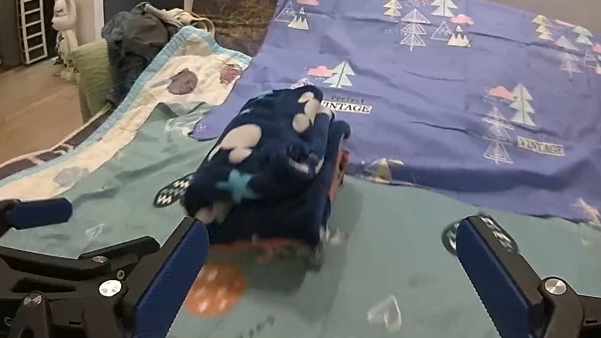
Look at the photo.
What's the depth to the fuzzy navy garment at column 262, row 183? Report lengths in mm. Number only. 392
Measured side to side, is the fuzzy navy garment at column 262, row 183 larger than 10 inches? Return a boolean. False
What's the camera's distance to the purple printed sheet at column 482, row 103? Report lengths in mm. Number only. 874
